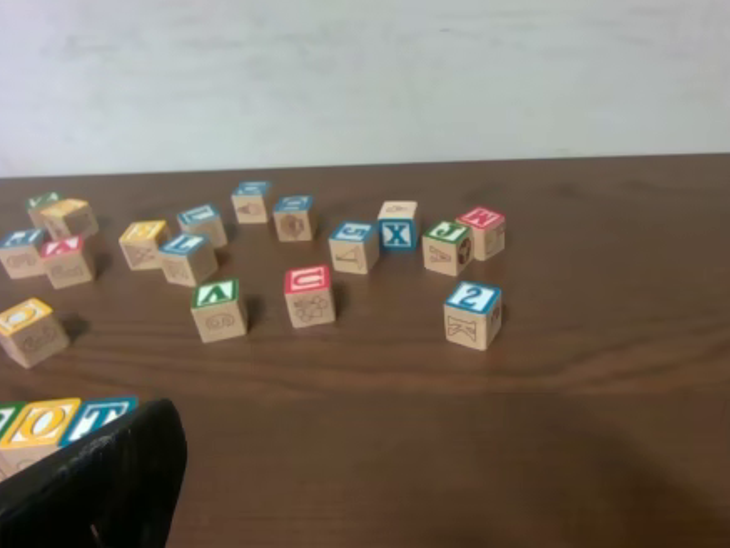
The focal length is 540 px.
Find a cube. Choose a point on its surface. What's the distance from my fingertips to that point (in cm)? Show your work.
Where the fingertips would meet: pixel (446, 443), depth ≈ 9.5 cm
Cube: pixel (473, 304), depth ≈ 34.4 cm
Ahead = object depth - fingertip depth = 34.4 - 9.5 = 24.9 cm
Right of the fingertips ≈ 1.7 cm
Down from the fingertips ≈ 0.3 cm
Distance = √(ahead² + right² + down²) = √(24.9² + 1.7² + 0.3²) = 25.0 cm
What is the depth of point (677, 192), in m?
0.533
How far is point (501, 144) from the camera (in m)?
0.612
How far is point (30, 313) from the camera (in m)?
0.359
